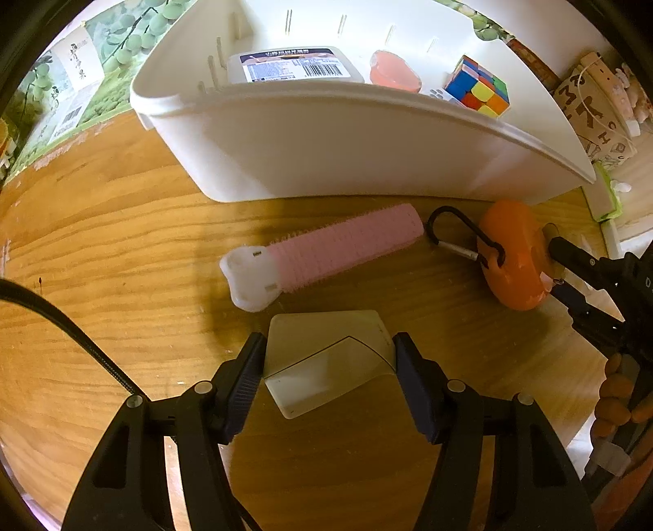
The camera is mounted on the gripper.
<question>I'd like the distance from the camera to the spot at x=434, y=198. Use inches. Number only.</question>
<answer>6.2</answer>
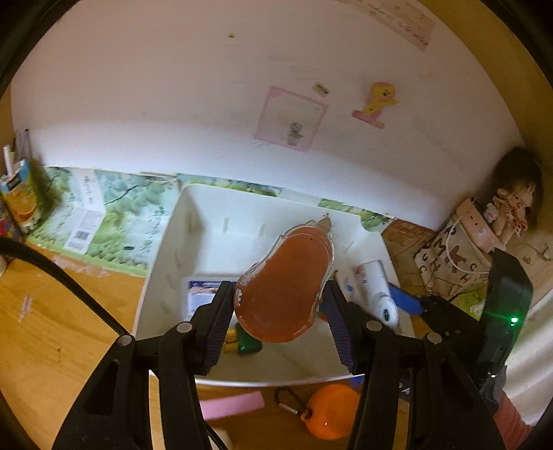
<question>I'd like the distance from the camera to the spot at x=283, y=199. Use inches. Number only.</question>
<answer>11.9</answer>
